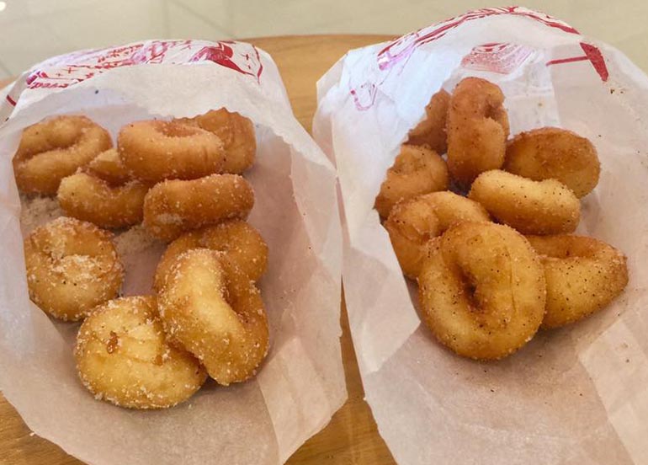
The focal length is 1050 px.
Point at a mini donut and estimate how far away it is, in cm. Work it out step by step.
Location: (215, 316)
Edges: (180, 255), (251, 375)
Span in the image = √((251 − 180)² + (375 − 255)²) = 139 px
True span ≈ 4.7 cm
Depth = focal length × true span / span in the image = 1050 × 4.7 / 139 = 35.5 cm
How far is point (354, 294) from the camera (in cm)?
34.8
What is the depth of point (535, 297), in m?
0.364
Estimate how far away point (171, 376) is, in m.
0.351
